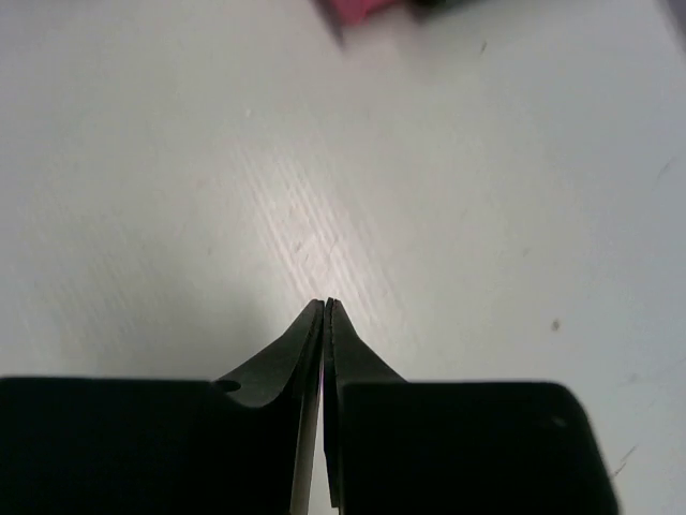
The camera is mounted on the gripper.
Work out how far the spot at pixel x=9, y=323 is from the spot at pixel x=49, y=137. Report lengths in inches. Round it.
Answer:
roughly 4 in
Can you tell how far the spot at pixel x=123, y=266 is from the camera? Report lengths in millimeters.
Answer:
Somewhere near 241 mm.
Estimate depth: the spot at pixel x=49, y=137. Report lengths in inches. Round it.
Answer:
Looks like 9 in.
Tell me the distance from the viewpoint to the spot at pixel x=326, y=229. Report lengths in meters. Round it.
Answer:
Around 0.27 m.
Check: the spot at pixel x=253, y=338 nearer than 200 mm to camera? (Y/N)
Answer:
N
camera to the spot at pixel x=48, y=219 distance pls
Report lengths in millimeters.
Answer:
Close to 235 mm.
